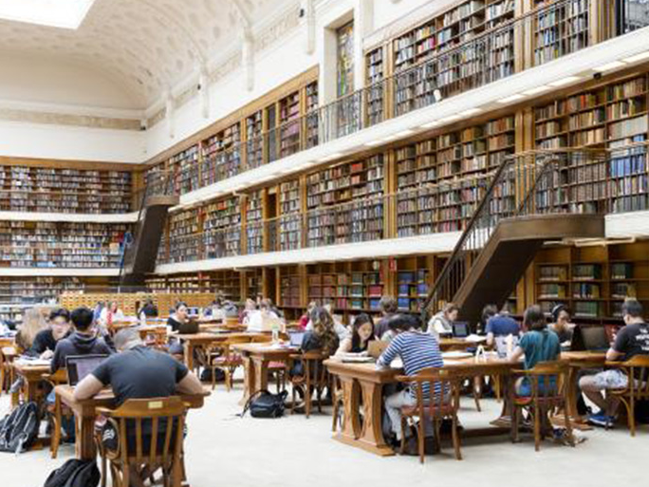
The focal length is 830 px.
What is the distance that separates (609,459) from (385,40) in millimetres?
9938

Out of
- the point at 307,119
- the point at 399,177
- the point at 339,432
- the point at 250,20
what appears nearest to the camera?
the point at 339,432

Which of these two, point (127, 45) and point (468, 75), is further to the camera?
point (127, 45)

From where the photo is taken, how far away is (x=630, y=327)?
6.81 m

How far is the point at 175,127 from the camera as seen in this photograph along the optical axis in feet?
83.6

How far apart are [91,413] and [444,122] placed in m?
8.37

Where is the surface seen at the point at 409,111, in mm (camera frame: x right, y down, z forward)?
(1324, -2056, 12878)

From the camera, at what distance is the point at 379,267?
590 inches

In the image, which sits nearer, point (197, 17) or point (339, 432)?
point (339, 432)

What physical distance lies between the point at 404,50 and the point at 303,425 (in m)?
8.15

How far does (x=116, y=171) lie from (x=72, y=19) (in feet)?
17.7

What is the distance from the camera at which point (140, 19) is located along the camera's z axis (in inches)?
921

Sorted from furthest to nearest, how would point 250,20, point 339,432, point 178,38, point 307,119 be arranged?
point 178,38 → point 250,20 → point 307,119 → point 339,432

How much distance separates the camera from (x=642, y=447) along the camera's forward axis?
20.3 feet

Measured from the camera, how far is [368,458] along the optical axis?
19.6 ft

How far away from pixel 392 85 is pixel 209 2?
28.8 feet

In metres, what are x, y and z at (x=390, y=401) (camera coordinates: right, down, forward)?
(0.48, 1.16, 6.08)

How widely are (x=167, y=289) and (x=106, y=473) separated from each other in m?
18.8

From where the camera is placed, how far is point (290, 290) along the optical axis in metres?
18.0

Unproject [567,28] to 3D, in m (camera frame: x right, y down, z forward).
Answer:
(3.02, -2.66, 10.22)

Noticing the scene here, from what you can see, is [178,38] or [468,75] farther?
[178,38]

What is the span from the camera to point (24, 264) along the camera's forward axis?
78.9 feet

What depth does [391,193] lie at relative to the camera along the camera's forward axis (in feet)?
45.6
